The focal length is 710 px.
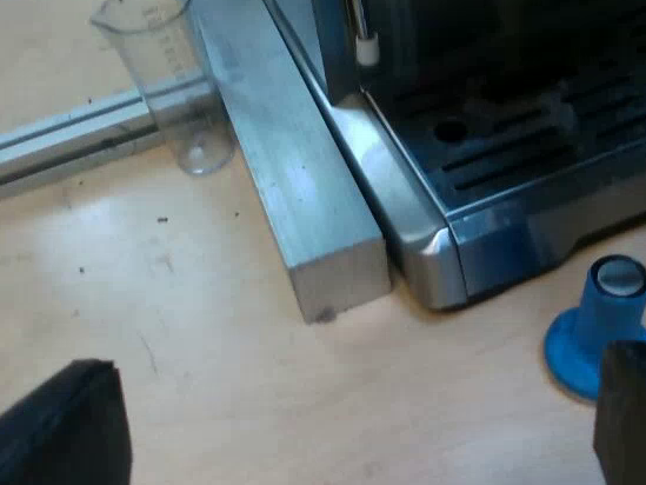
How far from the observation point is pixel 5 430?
3.65 inches

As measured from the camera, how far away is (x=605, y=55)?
0.406 metres

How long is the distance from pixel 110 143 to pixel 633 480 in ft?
1.474

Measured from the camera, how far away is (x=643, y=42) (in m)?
0.407

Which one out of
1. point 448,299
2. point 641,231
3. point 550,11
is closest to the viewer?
point 448,299

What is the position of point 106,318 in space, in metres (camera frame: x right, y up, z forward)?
(-0.126, -0.044, 0.422)

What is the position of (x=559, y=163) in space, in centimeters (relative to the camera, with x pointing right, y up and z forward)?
(12.0, 4.1, 36.2)

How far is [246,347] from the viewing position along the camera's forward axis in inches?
15.44

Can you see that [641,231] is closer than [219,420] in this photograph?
No

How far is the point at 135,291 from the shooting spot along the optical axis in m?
0.431

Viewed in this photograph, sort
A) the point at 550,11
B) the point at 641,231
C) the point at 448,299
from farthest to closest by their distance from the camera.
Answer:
the point at 550,11 → the point at 641,231 → the point at 448,299

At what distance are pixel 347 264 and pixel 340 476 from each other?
0.339 ft

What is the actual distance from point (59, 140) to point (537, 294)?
1.061 ft

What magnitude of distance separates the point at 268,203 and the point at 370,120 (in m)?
0.078

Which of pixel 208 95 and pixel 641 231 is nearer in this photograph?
pixel 641 231

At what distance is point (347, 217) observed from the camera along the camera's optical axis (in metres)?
0.370

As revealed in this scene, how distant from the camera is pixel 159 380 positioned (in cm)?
38.9

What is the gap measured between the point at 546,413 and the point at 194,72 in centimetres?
27.4

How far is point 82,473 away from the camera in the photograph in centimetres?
10.3

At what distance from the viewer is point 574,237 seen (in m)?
0.369

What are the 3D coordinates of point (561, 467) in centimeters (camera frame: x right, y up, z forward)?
(10.8, -10.2, 32.2)

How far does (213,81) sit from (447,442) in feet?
0.846

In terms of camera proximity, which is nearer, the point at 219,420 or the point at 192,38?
the point at 219,420
